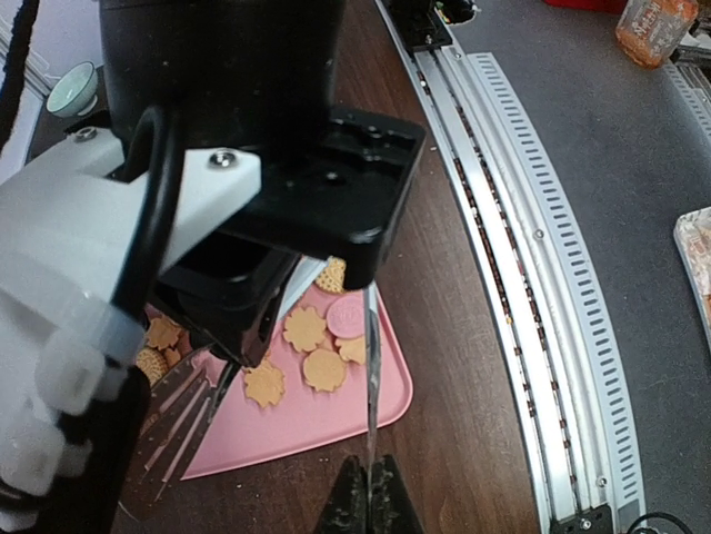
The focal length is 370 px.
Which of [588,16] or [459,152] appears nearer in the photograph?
[459,152]

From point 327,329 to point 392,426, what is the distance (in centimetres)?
11.2

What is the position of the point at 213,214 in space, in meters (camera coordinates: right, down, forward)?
(-0.024, -0.010, 0.055)

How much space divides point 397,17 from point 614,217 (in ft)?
1.349

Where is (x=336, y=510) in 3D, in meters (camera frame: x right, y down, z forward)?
(-0.006, 0.047, 0.066)

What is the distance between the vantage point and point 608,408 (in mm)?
317

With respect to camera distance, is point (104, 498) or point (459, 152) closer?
point (104, 498)

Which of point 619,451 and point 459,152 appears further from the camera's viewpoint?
point 459,152

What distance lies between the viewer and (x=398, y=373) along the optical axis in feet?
1.136

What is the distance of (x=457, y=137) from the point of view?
1.350ft

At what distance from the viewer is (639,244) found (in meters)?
0.357

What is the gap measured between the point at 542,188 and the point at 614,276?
12.9 cm

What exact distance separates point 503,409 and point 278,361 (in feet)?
0.742

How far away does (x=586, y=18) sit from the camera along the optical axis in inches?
18.16

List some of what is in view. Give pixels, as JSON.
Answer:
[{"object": "thin tong blade", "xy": [371, 378]}]

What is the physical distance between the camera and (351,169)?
7.9 cm

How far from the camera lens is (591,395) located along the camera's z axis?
32.3 cm

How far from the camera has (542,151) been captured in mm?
397
